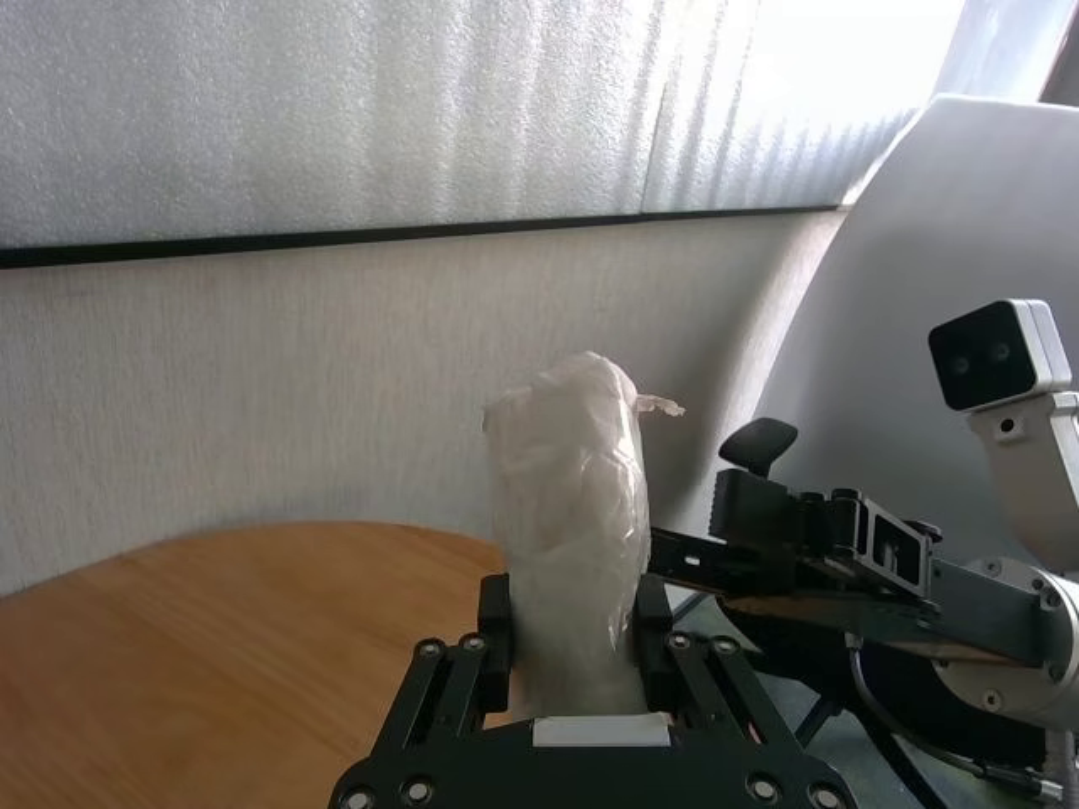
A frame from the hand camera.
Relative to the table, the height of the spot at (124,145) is 12.0 inches.
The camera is 14.5 inches above the table.
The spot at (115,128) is 12.3 inches above the table.
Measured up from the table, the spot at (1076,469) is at 10.1 inches.
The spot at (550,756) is 10.9 inches above the table.
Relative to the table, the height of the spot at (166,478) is 2.1 inches.
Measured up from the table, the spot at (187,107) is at 12.9 inches.
